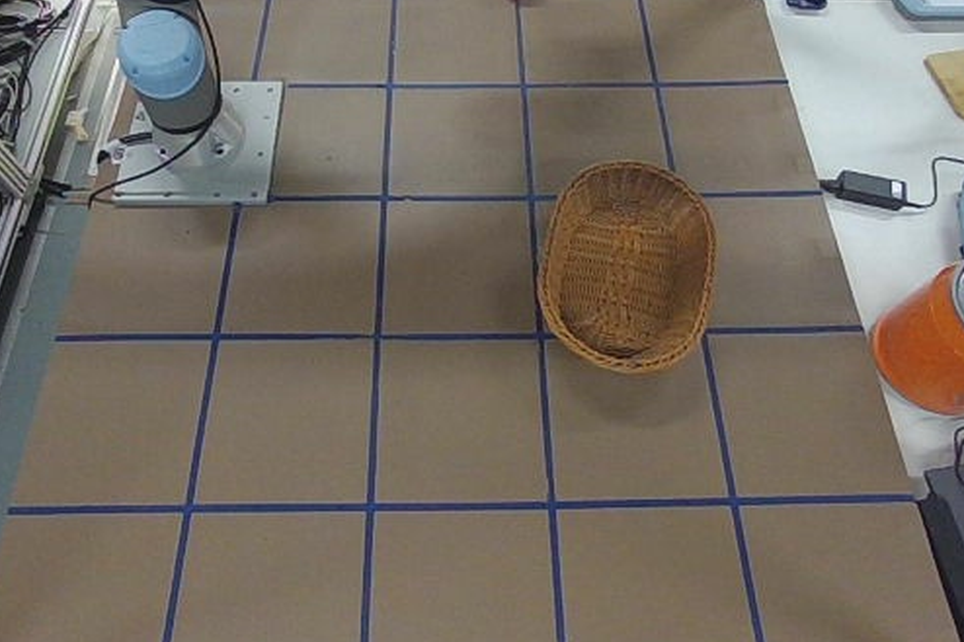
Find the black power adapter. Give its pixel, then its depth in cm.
(855, 188), 125.3 cm
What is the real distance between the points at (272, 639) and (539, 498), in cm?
37.0
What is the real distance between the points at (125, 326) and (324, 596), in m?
0.485
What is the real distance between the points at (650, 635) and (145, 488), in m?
0.670
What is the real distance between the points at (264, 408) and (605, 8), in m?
0.960
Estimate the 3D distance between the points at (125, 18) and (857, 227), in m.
1.227
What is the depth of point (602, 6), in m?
1.397
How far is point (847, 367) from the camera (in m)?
1.031
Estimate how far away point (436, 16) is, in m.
1.391
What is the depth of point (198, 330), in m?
1.067
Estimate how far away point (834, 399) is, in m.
1.008
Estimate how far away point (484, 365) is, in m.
1.039
